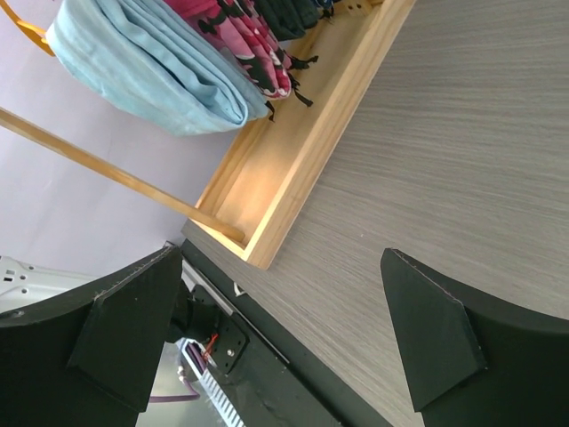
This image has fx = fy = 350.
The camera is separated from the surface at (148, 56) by 0.39 m.
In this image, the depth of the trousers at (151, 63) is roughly 0.39 m.
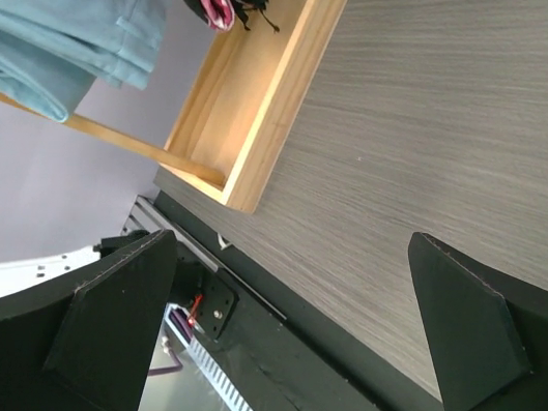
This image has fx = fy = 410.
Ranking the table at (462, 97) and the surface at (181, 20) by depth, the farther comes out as the surface at (181, 20).
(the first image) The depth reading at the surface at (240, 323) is 0.58 m.
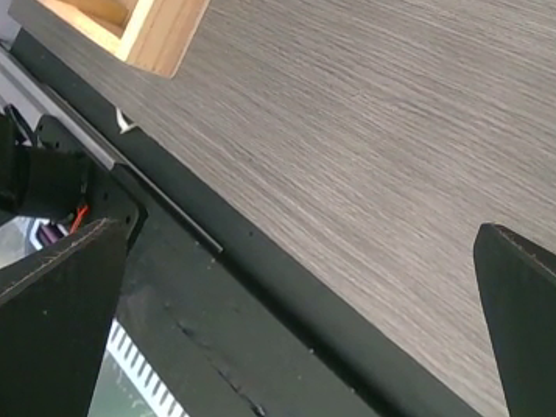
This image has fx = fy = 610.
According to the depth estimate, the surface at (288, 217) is 0.42 m from the camera.
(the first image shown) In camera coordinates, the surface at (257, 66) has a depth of 0.49 m.
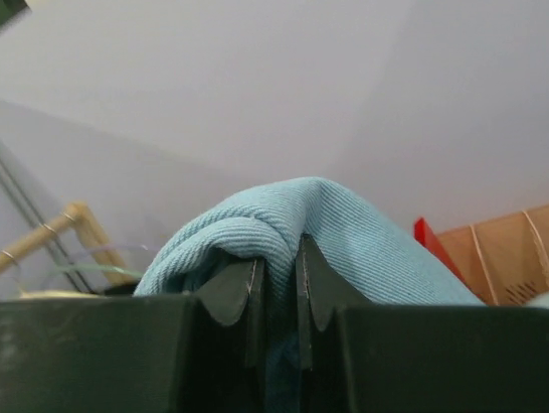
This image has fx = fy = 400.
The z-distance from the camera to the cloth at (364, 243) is 0.15 m.
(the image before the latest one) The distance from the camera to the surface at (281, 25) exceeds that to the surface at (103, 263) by 0.31 m.
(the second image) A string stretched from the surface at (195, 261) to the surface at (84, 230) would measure 0.31 m.
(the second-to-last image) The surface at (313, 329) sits 0.40 m from the camera.
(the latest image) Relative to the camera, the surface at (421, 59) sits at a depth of 0.58 m.
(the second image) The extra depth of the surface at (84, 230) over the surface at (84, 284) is 0.72 m.
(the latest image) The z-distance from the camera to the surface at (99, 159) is 0.83 m.
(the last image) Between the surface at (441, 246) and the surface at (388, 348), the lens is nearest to the surface at (388, 348).
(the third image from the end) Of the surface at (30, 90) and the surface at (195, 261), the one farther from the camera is the surface at (195, 261).
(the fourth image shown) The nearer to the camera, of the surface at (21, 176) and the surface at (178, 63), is the surface at (178, 63).
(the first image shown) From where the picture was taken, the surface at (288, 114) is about 0.73 m away.
